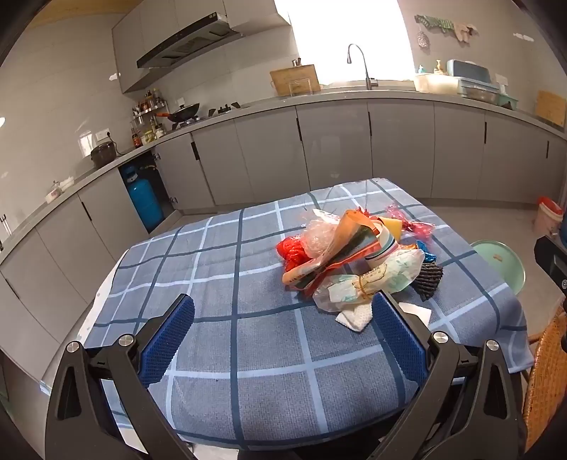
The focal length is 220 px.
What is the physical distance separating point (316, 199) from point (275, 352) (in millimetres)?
433

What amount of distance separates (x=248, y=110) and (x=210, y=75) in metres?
0.93

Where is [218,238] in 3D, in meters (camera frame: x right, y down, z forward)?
(-0.163, 0.016, 0.555)

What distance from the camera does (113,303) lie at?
16.22 inches

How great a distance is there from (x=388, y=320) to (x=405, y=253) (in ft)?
0.66

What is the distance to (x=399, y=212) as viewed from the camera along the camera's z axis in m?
0.43

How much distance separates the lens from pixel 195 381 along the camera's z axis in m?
0.25

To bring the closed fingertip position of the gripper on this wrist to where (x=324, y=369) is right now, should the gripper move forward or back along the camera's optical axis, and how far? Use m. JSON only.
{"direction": "forward", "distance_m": 0.107}

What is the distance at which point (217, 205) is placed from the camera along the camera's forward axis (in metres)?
1.77

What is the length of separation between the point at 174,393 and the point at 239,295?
0.693 feet

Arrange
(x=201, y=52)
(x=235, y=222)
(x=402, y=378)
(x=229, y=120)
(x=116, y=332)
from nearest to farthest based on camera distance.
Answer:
1. (x=402, y=378)
2. (x=116, y=332)
3. (x=235, y=222)
4. (x=229, y=120)
5. (x=201, y=52)

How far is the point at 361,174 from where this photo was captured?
4.268ft

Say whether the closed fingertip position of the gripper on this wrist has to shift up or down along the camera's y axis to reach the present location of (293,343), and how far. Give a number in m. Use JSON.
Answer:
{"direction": "down", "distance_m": 0.123}

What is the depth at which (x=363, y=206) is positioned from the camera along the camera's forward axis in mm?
539

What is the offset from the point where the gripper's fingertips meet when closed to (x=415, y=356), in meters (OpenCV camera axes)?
(0.051, 0.012, -0.070)

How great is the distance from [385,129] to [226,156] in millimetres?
1084

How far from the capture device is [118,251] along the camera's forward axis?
131.9 cm

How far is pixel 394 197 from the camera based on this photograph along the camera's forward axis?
0.54 m

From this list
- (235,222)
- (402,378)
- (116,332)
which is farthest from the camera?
(235,222)

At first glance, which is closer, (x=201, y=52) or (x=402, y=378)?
(x=402, y=378)

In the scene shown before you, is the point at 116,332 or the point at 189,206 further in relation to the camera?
the point at 189,206

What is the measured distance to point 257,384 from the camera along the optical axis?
0.24 meters

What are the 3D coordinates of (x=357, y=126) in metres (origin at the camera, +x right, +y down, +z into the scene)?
(0.448, -0.624, 1.125)

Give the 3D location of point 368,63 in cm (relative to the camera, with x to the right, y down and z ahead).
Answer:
(68.9, -132.6, 124.0)

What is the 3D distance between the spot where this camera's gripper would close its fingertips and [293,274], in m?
0.21

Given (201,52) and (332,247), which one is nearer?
(332,247)

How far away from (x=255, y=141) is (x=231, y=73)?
0.91 metres
